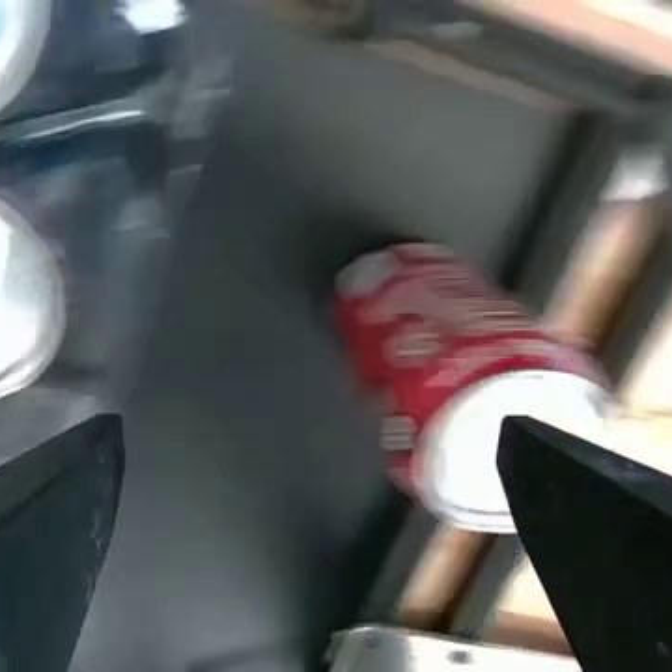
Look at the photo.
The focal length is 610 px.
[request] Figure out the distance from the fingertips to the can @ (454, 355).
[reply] 0.075 metres.
